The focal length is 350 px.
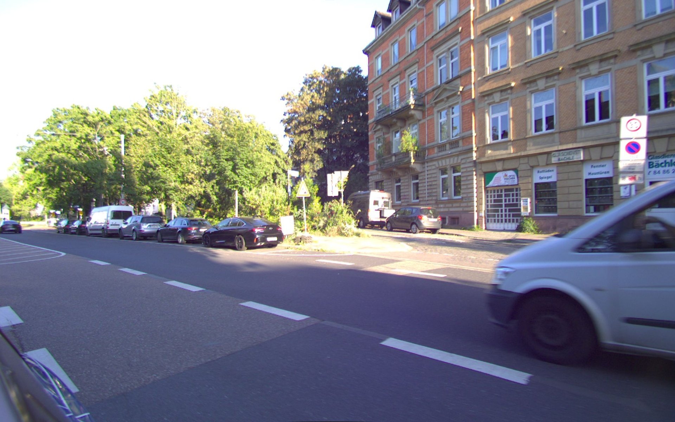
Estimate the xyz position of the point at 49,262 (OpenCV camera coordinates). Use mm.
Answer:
(-8250, 1479, 10232)

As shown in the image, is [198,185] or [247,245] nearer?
[247,245]

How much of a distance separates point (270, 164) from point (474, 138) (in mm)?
16166

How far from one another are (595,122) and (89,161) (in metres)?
39.2

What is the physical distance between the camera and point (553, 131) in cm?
1761

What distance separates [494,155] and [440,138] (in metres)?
4.69

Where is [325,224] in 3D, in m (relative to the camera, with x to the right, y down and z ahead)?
(-0.40, 0.84, 20.06)

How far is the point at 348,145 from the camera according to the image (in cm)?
4074

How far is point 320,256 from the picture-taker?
11028mm

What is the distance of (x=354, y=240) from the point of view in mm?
16008

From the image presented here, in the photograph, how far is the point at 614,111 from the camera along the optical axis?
51.0 ft

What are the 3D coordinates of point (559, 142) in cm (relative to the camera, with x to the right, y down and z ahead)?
(1115, -319, 1720)

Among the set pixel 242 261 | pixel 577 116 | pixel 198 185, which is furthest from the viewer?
pixel 198 185

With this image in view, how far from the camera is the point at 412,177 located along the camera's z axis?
27.1 meters

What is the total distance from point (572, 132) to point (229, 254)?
54.8 feet

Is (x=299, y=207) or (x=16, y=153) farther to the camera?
(x=16, y=153)

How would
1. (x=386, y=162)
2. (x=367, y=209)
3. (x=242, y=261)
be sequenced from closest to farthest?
(x=242, y=261)
(x=367, y=209)
(x=386, y=162)

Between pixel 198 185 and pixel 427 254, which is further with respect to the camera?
pixel 198 185

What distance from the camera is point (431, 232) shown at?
1826 centimetres

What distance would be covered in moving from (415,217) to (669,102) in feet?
38.5

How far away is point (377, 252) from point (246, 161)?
10488 millimetres

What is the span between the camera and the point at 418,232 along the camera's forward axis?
1848 cm

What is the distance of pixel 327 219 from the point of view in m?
20.4
